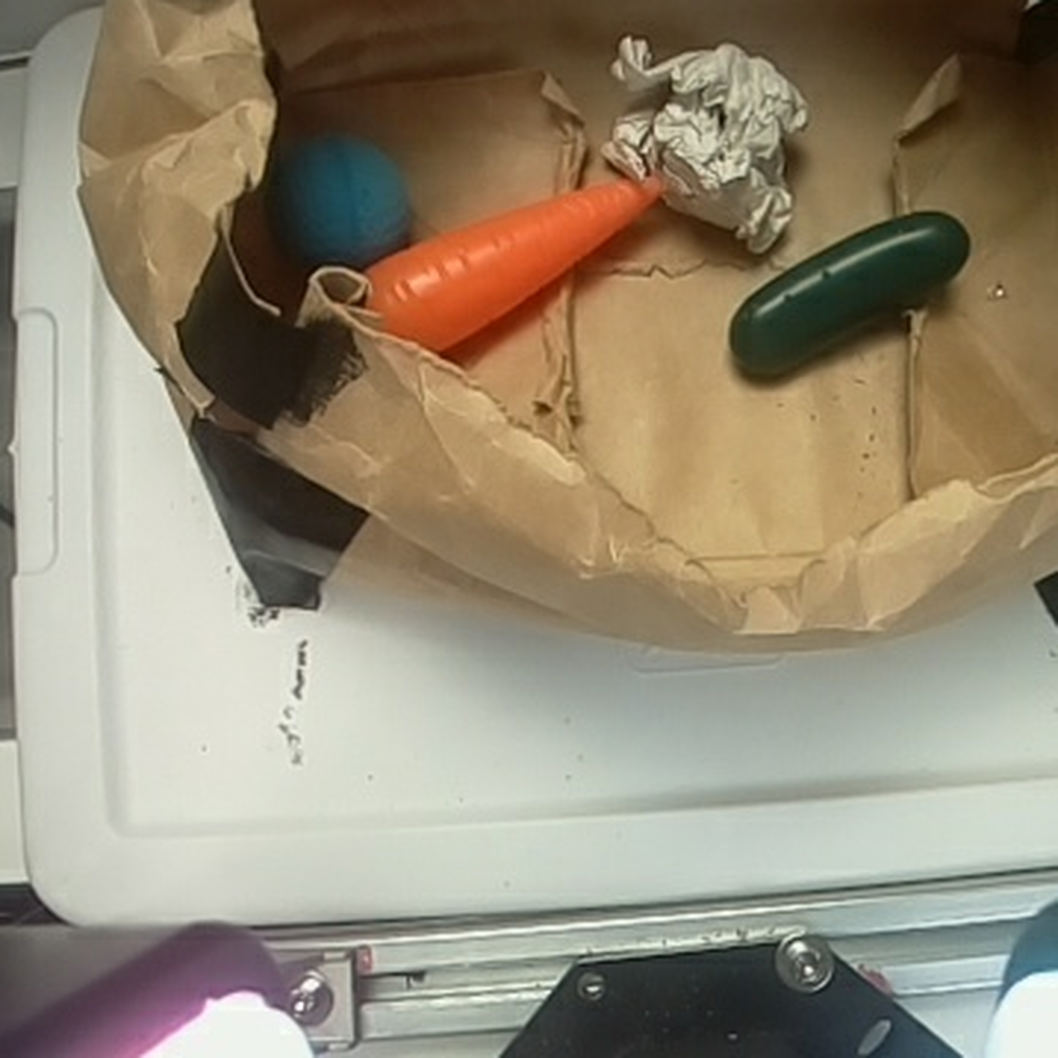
(1) To get the pickle more centred, should the arm rotate the camera a bit left?
[A] yes
[B] no
Solution: B
(2) If the image's left-right axis were reversed, which side of the wad would the carrot be on: right or left?
[A] right
[B] left
Solution: A
(3) If objects are stored in an array ordered by image column, with index 0 at the left, which gets the last index: the carrot or the wad?
[A] the wad
[B] the carrot
Solution: A
(4) Which side should I shove the ball from, right or left, so it slides out of the frame across the more distant side edge?
[A] right
[B] left
Solution: B
(5) A robot computes the horizontal offset from the pickle to the ball in image pixels, with x increasing rightward. Is that offset negative or positive?
[A] negative
[B] positive
Solution: A
